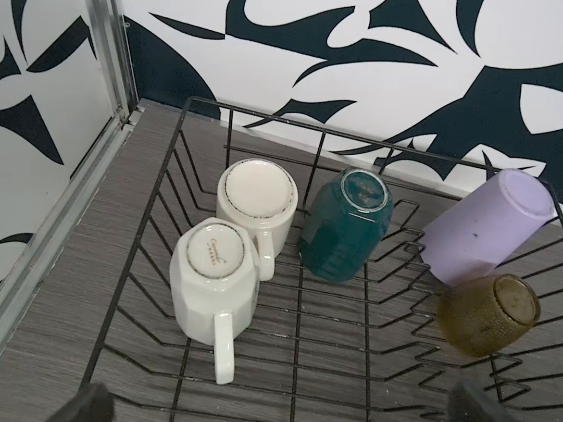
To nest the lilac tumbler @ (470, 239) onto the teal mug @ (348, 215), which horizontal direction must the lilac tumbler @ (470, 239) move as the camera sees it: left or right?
left

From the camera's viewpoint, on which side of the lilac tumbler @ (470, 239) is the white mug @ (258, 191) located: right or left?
left

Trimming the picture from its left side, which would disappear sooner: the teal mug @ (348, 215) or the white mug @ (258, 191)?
the white mug

